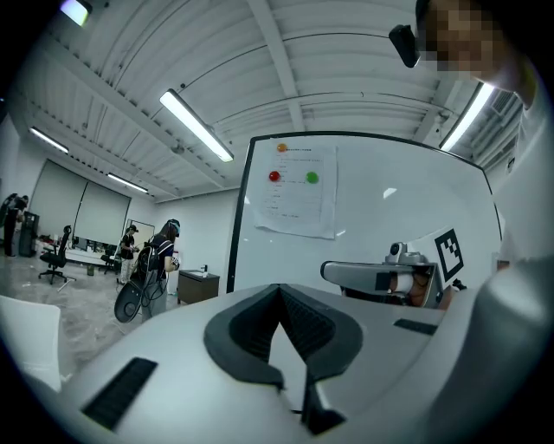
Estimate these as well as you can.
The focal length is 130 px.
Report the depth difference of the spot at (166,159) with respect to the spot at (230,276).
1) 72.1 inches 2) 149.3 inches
1)
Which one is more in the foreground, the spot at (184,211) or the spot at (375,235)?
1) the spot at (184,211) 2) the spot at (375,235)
2)
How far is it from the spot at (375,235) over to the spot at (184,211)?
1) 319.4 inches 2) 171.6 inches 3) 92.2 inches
2)
